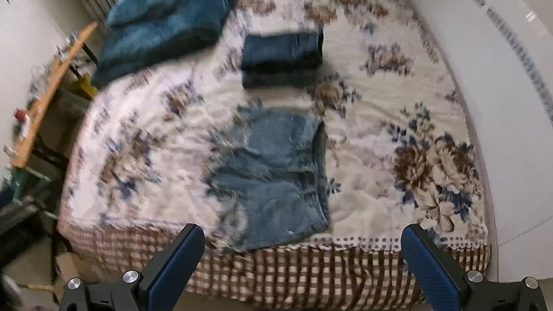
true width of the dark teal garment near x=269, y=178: 33 cm
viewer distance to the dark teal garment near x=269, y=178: 62 cm
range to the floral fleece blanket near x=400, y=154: 64 cm
